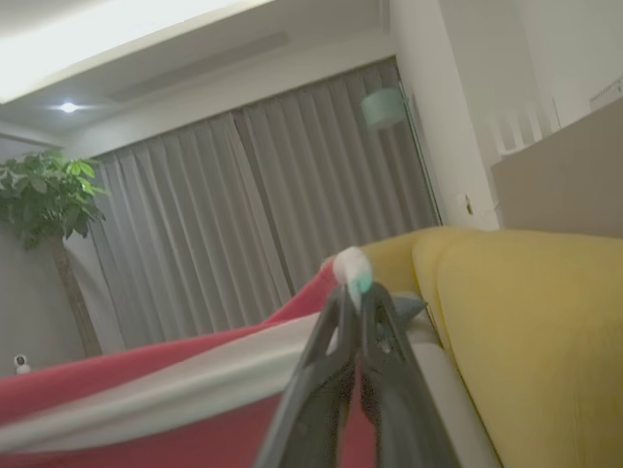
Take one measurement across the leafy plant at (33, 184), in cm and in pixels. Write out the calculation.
Actual size ≈ 60.9 cm
Edges: (27, 154), (46, 238)
Size in the image = sqrt((46 - 27)^2 + (238 - 154)^2) = 86 px
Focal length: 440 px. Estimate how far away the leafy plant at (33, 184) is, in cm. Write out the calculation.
Distance = focal length * actual size / size in the image = 440 * 60.9 / 86 = 311.6 cm
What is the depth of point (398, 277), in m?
2.776
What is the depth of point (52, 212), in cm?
310.5
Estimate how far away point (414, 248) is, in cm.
264.3
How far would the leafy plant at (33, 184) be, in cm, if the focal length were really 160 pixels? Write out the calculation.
Distance = focal length * actual size / size in the image = 160 * 60.9 / 86 = 113.3 cm
